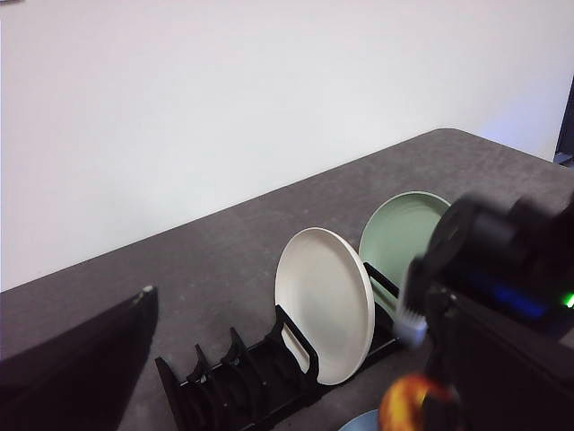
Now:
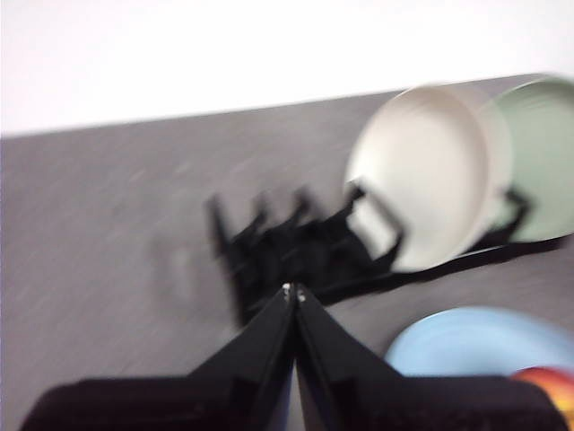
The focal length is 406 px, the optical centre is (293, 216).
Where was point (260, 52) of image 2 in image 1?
[188, 178]
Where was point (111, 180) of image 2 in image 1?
hidden
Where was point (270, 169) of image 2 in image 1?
[213, 288]
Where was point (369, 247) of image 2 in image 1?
[298, 362]
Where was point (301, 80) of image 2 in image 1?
[230, 189]
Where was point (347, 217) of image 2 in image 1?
[278, 336]
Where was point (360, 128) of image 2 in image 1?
[286, 226]
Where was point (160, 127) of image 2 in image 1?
[111, 263]
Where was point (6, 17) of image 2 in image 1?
out of view
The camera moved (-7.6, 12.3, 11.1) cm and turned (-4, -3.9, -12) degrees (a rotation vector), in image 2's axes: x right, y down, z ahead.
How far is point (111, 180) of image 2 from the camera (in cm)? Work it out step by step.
Match in image 1: hidden, so can't triangulate
Depth ≈ 59.8 cm
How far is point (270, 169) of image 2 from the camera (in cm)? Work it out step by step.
Match in image 1: (213, 288)
Lens distortion: small
With the camera's turn undone = (213, 288) rotated by (4, 3.9, 12) degrees = (232, 244)
Disparity in y = 244 - 169 = 75 px
Pixels from centre = 244 - 216 = 28 px
Depth = (focal length × move down - pixels from centre × move ahead) / disparity = (406 × 12.3 - 28 × 11.1) / 75 = (4993.8 - 310.8) / 75 = 4683 / 75 = 62.4 cm
